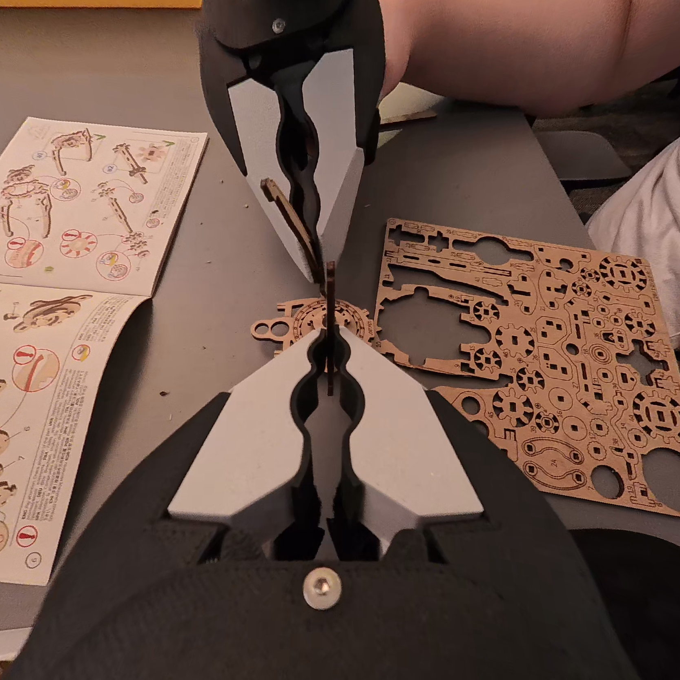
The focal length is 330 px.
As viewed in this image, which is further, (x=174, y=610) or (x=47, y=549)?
(x=47, y=549)

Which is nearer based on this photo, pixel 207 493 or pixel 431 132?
pixel 207 493

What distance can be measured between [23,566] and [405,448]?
0.178 m

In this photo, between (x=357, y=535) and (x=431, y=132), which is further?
(x=431, y=132)

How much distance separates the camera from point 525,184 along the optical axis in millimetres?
265

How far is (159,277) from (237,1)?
0.143m

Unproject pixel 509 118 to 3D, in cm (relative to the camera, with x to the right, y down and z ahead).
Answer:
(14.7, -19.0, 30.2)

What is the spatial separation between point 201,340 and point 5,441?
3.89 inches

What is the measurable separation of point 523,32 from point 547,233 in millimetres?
151

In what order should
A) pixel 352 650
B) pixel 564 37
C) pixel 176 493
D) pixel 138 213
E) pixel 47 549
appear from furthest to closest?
pixel 564 37 → pixel 138 213 → pixel 47 549 → pixel 176 493 → pixel 352 650

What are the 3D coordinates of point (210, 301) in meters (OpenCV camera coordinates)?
(-0.080, -0.023, 0.202)

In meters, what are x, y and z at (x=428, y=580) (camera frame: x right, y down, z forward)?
(0.014, 0.037, 0.049)

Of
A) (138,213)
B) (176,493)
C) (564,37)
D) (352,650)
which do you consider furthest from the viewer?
(564,37)

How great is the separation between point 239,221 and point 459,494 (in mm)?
222

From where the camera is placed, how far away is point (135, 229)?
22.1cm

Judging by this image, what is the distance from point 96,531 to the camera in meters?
0.059

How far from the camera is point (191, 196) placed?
24.1 centimetres

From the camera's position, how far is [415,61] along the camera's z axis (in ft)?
0.856

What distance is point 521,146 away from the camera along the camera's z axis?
285 mm

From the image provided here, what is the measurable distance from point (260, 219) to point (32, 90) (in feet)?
0.795

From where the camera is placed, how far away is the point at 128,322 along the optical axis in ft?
0.632

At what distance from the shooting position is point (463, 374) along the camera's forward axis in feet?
0.610

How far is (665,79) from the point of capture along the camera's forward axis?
1.651 m
